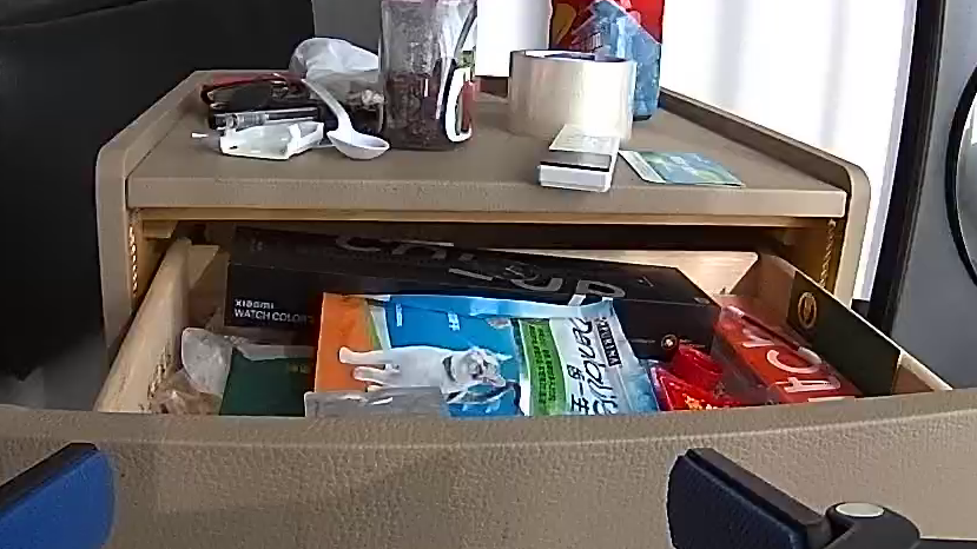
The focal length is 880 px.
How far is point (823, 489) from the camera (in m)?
0.245
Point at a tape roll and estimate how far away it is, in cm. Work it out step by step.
Position in the image: (555, 90)
Edge pixels: (508, 96), (632, 96)
Span in the image = 632 - 508 = 124 px
Real span ≈ 8.6 cm
Depth = focal length × real span / span in the image = 880 × 8.6 / 124 = 61.0 cm
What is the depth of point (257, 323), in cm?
44.9
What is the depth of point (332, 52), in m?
0.688
